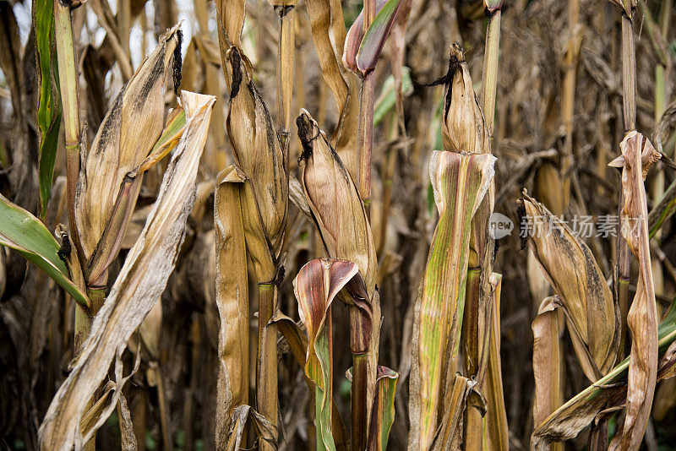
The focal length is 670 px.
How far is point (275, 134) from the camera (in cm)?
67.9
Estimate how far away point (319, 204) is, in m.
0.648
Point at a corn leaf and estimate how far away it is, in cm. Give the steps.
Location: (229, 301)
Edges: (224, 445), (231, 166)
Apparent size = sqrt((231 - 224)^2 + (445 - 166)^2) = 279 px
Physical size ≈ 28.9 cm
Distance from the camera = focal length * physical size / apparent size = 670 * 28.9 / 279 = 69.4 cm
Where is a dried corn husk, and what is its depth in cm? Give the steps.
Location: (123, 151)
Edges: (85, 275), (177, 24)
Apparent size = sqrt((177 - 85)^2 + (275 - 24)^2) = 267 px
Physical size ≈ 25.6 cm
Distance from the camera = focal length * physical size / apparent size = 670 * 25.6 / 267 = 64.2 cm
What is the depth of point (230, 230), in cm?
69.2
